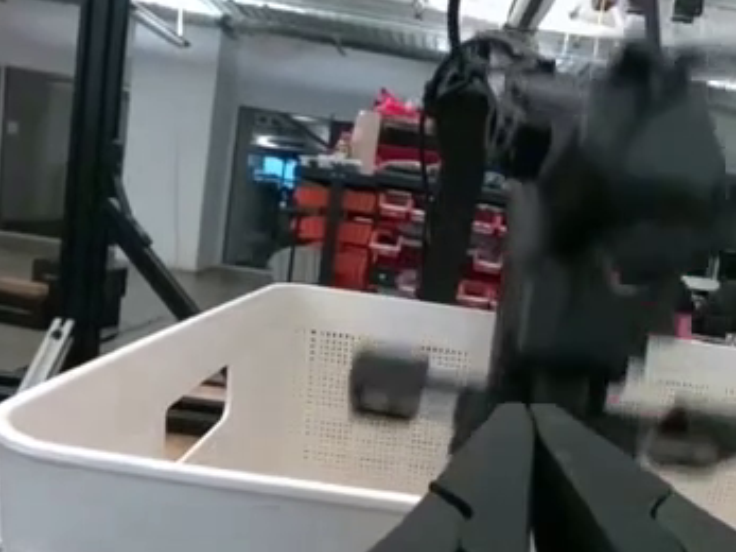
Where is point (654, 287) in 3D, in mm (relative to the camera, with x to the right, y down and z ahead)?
(118, 5, 270)

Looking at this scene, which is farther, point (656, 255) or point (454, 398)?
point (454, 398)

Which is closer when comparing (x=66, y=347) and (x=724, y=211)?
(x=724, y=211)

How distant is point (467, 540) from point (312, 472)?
0.366m

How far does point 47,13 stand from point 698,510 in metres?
5.799

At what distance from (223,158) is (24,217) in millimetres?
1530

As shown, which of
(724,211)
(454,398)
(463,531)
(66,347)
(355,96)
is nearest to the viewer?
(463,531)

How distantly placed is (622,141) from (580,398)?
0.360 ft

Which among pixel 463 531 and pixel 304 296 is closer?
pixel 463 531

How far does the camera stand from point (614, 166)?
266 mm

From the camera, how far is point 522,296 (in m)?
0.302

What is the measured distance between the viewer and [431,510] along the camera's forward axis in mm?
68

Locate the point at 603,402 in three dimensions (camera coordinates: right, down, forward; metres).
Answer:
(0.105, 0.056, 0.294)

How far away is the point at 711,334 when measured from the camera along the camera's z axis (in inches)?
110.98

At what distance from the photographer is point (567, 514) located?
7.3 centimetres

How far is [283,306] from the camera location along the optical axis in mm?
396

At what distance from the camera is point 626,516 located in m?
0.063

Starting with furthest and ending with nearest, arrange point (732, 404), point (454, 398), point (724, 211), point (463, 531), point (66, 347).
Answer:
1. point (66, 347)
2. point (732, 404)
3. point (454, 398)
4. point (724, 211)
5. point (463, 531)

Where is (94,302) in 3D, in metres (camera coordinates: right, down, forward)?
(-0.282, 0.029, 0.758)

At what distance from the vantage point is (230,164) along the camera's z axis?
508.2cm

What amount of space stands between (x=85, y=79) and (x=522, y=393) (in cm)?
60.9

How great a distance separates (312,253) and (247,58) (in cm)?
274.9

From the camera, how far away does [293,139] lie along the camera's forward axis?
5057 millimetres
